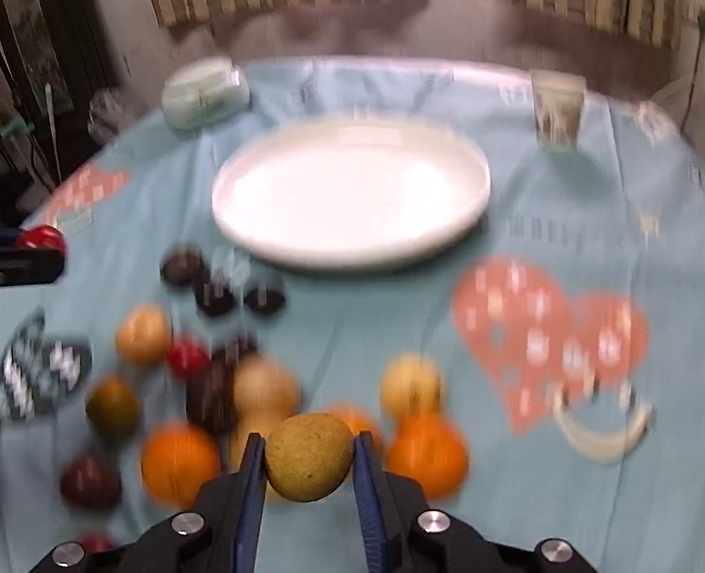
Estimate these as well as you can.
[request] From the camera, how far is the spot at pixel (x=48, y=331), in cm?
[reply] about 30.6 centimetres
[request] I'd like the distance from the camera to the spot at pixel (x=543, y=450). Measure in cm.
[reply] about 21.0 centimetres
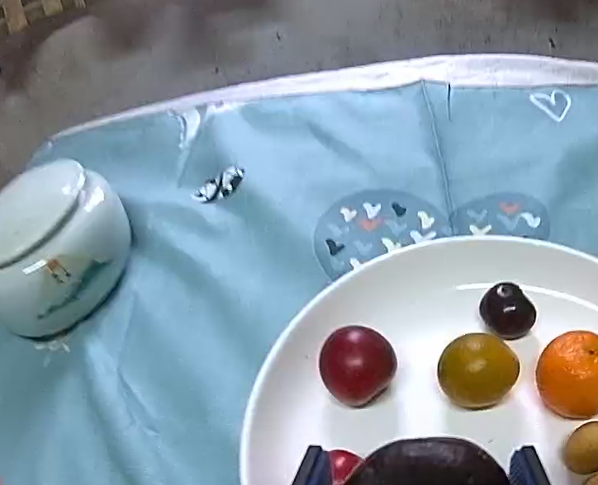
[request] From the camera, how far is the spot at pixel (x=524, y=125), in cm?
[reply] about 42.1 centimetres
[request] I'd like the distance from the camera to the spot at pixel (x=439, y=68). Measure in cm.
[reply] about 50.6 centimetres
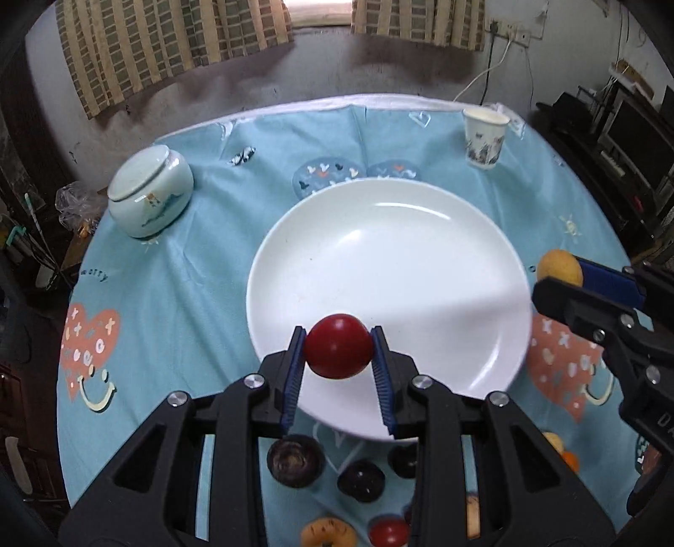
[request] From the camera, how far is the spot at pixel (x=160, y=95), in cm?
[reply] about 66.4 centimetres
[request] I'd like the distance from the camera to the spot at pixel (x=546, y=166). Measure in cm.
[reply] about 32.5 centimetres
